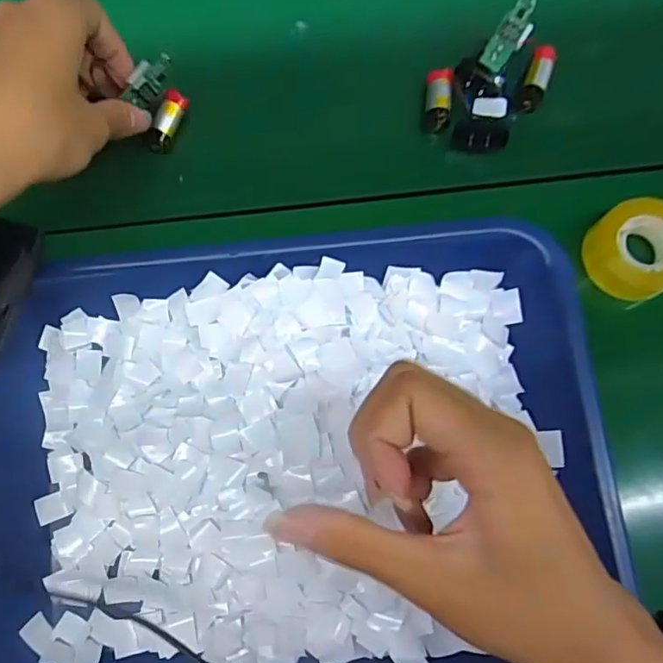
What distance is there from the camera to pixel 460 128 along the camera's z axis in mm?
378

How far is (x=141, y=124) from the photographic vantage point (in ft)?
1.090

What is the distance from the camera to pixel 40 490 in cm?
28.0

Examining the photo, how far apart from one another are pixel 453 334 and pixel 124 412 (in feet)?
0.651

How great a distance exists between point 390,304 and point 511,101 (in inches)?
6.69

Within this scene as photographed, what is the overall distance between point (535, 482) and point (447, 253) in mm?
180

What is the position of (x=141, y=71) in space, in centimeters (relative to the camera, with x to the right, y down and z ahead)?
(-11.2, -14.9, 32.4)

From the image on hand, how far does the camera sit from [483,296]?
347 mm

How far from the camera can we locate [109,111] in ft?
1.020

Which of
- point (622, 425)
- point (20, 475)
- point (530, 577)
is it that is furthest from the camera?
point (622, 425)

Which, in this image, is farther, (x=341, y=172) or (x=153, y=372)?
(x=341, y=172)

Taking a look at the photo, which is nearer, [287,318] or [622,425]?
[287,318]

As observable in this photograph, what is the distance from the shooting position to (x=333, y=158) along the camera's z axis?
1.508 feet

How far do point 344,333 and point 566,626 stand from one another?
0.582ft

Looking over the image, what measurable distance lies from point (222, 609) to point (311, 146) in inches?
13.97

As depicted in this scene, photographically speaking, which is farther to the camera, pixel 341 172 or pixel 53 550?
pixel 341 172

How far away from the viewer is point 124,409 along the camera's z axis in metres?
0.301

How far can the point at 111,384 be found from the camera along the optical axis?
1.001 feet

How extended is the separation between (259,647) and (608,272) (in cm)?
30.1

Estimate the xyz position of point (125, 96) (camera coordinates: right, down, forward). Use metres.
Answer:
(-0.124, -0.138, 0.328)

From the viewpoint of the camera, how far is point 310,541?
0.603 ft

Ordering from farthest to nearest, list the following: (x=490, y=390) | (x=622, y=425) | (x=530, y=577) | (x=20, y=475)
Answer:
(x=622, y=425) > (x=490, y=390) > (x=20, y=475) > (x=530, y=577)

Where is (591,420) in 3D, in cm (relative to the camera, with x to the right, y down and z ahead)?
(13.7, 4.9, 30.6)
